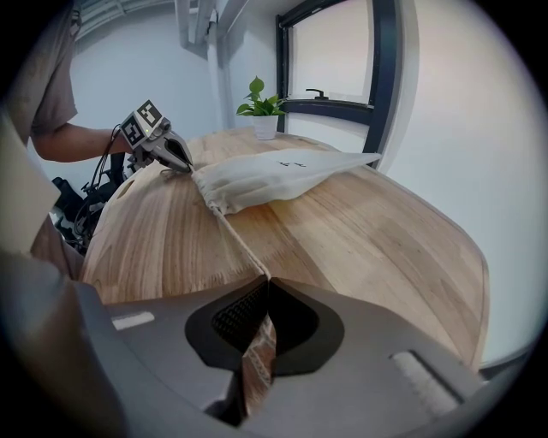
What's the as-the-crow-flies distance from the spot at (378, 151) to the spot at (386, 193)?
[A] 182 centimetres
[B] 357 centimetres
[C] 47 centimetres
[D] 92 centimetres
C
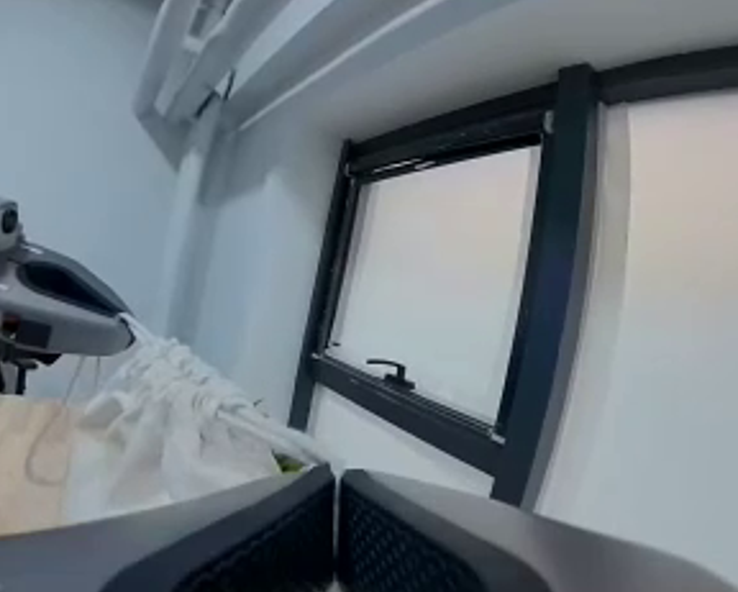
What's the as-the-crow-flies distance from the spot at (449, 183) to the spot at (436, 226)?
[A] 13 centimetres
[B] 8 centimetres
A
